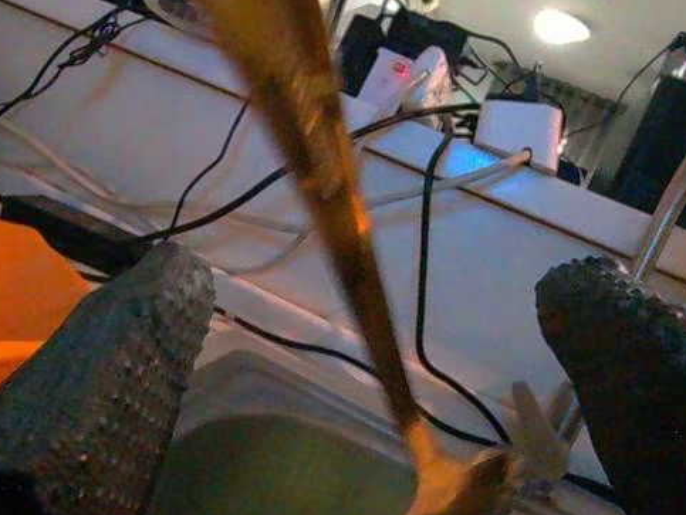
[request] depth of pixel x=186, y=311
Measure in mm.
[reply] ~87 mm
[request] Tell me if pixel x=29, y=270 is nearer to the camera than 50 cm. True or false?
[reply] True
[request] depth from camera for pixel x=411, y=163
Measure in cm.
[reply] ~47.3 cm
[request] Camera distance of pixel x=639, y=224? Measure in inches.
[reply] ~17.1 in
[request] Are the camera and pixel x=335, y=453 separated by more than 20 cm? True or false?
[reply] True
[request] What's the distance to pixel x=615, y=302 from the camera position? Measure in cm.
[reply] ~8.2 cm
